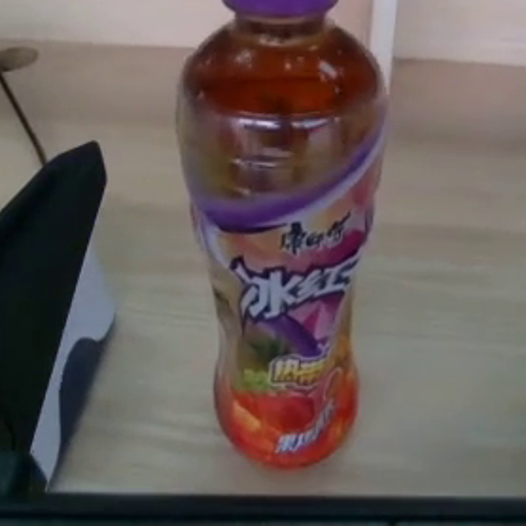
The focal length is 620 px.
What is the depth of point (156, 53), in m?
0.568
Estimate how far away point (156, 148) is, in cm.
45.5
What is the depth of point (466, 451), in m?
0.279
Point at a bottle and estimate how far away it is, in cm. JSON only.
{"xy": [280, 84], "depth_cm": 14.7}
